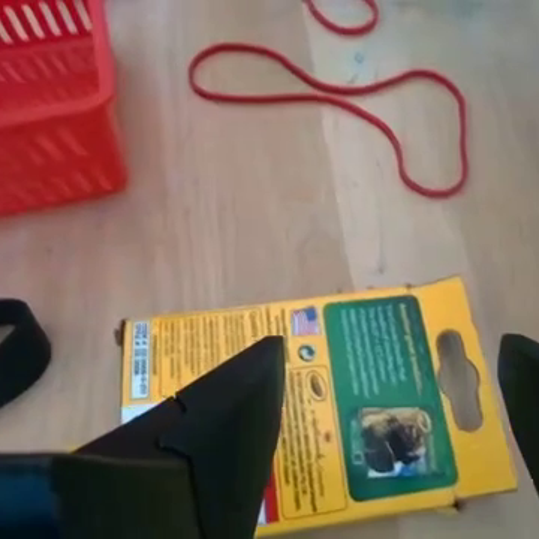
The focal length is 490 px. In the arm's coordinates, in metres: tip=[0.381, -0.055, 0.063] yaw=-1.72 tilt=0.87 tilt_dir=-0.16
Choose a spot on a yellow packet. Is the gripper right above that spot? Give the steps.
Yellow packet: at (318, 397)
Going straight down, the gripper lands at: (373, 409)
Error right in the picture ≈ -0.018 m
Error up in the picture ≈ 0.003 m
Picture right, in the arm's axes = (cos(yaw), sin(yaw)) = (cos(-1.72), sin(-1.72)) = (-0.149, -0.989)
Picture up, in the arm's axes = (-sin(yaw), cos(yaw)) = (0.989, -0.149)
Move = error right × picture right + error up × picture up = -0.018 × (-0.149, -0.989) + 0.003 × (0.989, -0.149) = (0.006, 0.017) m
Goal = tip + move = (0.381, -0.055) + (0.006, 0.017) = (0.387, -0.038) m
Distance to move = √(0.006² + 0.017²) = 0.018 m
Lined up (within 0.02 m)? 0.018 < 0.02, so yes
